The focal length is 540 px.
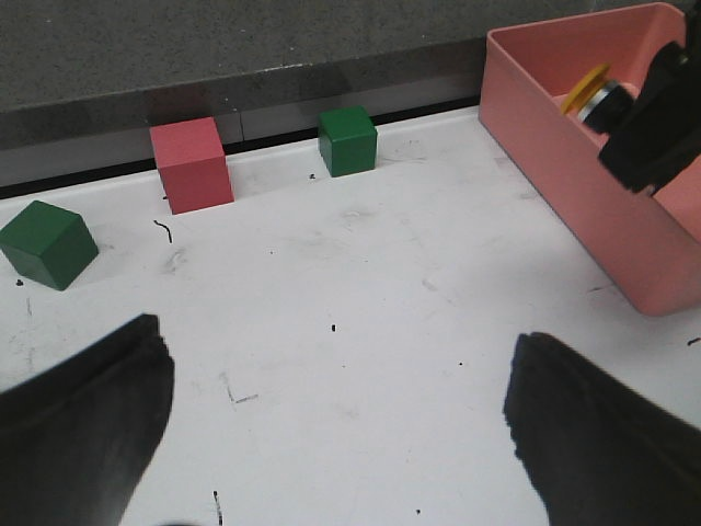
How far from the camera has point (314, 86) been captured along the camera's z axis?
548 millimetres

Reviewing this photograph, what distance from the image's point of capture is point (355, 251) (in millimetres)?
495

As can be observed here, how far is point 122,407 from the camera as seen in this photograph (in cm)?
8.9

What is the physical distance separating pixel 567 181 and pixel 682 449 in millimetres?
460

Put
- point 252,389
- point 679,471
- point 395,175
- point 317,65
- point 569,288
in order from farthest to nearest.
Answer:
point 395,175
point 317,65
point 569,288
point 252,389
point 679,471

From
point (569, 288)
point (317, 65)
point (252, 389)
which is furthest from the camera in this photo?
point (317, 65)

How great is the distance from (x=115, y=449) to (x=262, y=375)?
33.3cm

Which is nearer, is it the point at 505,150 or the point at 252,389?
the point at 252,389

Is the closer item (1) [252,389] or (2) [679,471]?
(2) [679,471]

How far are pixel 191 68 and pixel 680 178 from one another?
50.6 cm

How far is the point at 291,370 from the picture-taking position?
414 millimetres

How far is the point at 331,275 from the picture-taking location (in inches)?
18.75

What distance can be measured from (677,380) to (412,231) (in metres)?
0.244

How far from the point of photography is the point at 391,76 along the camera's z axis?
0.570 meters

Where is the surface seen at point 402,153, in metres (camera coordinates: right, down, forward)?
(0.056, -0.092, 0.586)

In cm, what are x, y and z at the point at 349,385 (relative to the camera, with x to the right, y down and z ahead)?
(-0.1, 11.1, 40.8)

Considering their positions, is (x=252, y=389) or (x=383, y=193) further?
(x=383, y=193)

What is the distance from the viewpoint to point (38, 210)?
45.0cm

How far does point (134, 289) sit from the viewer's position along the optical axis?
461 mm

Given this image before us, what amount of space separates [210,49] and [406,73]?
20.2 cm

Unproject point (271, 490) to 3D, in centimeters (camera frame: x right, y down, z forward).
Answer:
(-5.3, 16.6, 35.8)

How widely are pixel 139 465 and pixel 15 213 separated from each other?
1.664ft

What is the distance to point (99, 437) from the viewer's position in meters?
0.082
